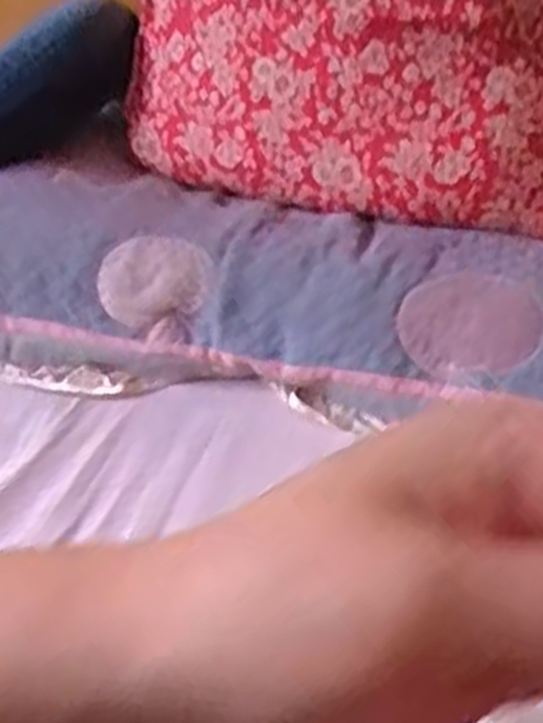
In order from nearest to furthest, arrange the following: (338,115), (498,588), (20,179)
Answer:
(498,588)
(338,115)
(20,179)

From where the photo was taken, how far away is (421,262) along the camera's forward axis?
0.838m

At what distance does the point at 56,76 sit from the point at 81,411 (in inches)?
13.57

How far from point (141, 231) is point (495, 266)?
1.027ft

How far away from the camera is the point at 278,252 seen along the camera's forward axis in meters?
0.872

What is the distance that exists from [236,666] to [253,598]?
15 mm

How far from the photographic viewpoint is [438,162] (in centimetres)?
85.8

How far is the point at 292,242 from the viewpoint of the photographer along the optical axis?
2.881 feet

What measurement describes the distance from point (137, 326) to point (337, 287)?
188 mm

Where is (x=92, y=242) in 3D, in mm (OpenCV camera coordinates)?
(-158, -105, 921)

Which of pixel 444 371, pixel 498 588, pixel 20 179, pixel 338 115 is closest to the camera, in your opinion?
pixel 498 588

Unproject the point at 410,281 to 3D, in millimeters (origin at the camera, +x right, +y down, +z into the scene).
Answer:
(112, -65, 831)

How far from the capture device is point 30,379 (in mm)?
908

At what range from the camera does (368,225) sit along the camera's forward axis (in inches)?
35.49

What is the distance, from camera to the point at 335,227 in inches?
35.52

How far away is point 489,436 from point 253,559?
2.01 inches

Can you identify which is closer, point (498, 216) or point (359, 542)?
point (359, 542)

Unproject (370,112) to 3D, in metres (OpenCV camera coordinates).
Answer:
(0.084, -0.213, 0.877)

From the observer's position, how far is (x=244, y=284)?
862mm

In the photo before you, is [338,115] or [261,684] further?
[338,115]

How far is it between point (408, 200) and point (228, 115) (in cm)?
18.4

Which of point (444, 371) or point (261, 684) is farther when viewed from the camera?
point (444, 371)

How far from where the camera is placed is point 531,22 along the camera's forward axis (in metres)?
0.849
